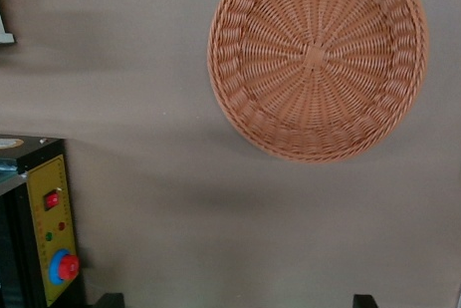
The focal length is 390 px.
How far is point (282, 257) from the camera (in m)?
0.685
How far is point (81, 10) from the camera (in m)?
0.562
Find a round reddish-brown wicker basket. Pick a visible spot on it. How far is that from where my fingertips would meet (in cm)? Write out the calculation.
Where the fingertips would meet: pixel (241, 300), depth ≈ 16.3 cm
Round reddish-brown wicker basket: pixel (318, 46), depth ≈ 55.2 cm
Forward = object depth - fingertip depth = 55.2 - 16.3 = 38.9 cm
Right of the fingertips ≈ 8.0 cm
Down from the fingertips ≈ -23.9 cm
Straight-line distance = sqrt(forward^2 + right^2 + down^2) = sqrt(38.9^2 + 8.0^2 + (-23.9)^2) = 46.4 cm
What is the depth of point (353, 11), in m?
0.533
